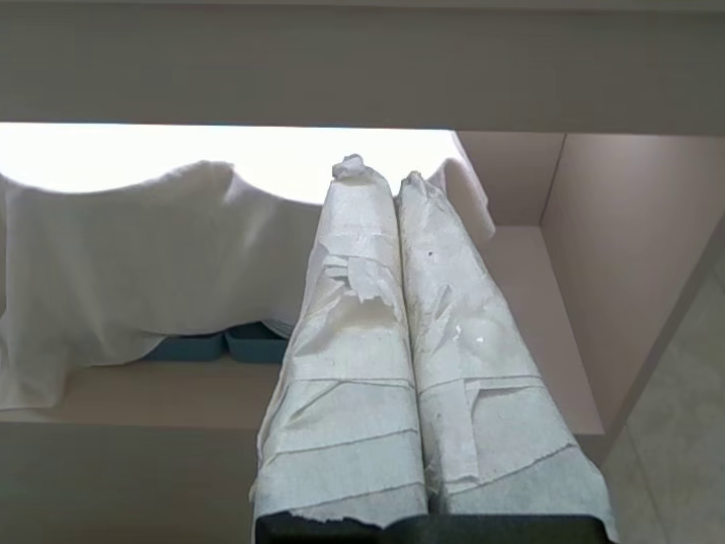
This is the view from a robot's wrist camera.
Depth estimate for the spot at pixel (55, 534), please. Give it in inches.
35.9
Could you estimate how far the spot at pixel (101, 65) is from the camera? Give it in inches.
16.0
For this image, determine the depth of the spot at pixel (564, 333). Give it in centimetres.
84.1
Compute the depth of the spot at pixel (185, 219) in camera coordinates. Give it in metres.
0.642
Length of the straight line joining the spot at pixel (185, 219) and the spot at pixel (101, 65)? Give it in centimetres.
25.0
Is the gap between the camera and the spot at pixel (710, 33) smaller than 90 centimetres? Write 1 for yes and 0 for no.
1
